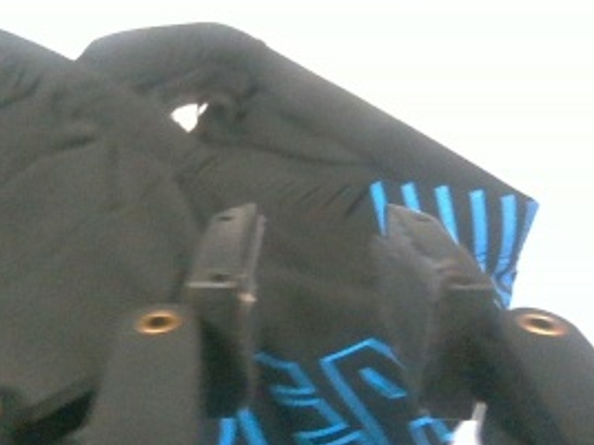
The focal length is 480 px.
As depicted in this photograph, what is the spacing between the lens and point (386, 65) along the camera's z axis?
283 mm

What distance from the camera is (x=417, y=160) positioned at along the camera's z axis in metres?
0.225

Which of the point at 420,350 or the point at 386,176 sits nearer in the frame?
the point at 420,350

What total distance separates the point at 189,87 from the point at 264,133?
2.05 inches

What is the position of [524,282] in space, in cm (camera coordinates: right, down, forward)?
(8.8, 2.3, 19.2)

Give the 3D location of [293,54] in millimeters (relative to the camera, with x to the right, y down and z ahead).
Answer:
(-2, -101, 287)

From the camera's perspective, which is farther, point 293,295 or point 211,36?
point 211,36

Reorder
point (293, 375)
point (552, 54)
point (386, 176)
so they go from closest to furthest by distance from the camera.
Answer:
point (293, 375)
point (386, 176)
point (552, 54)

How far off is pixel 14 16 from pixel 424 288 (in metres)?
0.351

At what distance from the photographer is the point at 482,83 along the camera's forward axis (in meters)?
0.274

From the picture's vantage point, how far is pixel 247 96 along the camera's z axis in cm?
25.5

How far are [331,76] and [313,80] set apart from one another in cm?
2.4

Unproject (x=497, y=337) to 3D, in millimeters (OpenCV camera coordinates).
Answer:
(28, 16, 69)

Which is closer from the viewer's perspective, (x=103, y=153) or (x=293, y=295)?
(x=293, y=295)

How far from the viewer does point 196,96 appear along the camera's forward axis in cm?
25.5

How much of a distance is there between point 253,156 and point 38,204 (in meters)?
0.101

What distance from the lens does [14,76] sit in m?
0.258

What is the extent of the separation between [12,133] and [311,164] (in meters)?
0.154

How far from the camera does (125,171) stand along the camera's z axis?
225 millimetres

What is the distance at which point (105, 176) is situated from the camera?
0.223 metres

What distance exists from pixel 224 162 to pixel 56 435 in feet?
0.582

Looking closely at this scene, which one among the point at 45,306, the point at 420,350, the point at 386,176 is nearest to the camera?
the point at 420,350

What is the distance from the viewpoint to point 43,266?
7.54 inches
